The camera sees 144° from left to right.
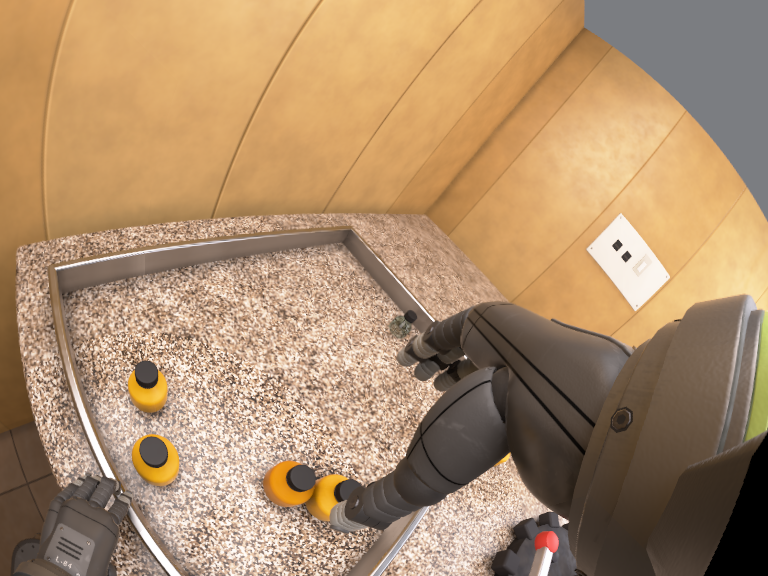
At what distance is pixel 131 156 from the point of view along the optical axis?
16.23 inches

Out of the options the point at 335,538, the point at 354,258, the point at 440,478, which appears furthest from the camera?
the point at 354,258

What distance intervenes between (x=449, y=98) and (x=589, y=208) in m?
0.95

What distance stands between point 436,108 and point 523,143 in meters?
0.73

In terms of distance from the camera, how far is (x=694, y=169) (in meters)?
0.92

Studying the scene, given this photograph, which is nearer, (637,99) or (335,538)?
(335,538)

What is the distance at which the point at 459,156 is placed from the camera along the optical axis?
1.49m

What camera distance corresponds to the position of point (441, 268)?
1269 millimetres

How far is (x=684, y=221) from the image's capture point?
3.357 feet

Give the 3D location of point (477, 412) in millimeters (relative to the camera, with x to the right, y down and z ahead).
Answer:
(23, 30, 68)

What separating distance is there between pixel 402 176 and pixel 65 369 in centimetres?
129.8

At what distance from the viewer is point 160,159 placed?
473 millimetres

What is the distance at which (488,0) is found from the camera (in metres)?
0.62

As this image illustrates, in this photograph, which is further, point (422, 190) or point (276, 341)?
point (422, 190)

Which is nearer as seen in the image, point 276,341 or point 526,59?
point 276,341

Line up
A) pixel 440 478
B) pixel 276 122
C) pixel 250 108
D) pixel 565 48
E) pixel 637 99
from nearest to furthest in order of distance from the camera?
pixel 440 478, pixel 250 108, pixel 276 122, pixel 637 99, pixel 565 48

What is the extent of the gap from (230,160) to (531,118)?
1.54 meters

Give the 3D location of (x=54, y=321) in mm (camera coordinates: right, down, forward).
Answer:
(-446, 45, 236)

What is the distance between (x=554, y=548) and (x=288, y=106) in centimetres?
102.3

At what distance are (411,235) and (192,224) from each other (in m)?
0.92

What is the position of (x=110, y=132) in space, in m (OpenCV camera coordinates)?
(-0.494, -0.281, 0.340)

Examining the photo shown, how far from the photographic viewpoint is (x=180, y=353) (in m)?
0.41

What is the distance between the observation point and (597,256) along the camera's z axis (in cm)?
134.1
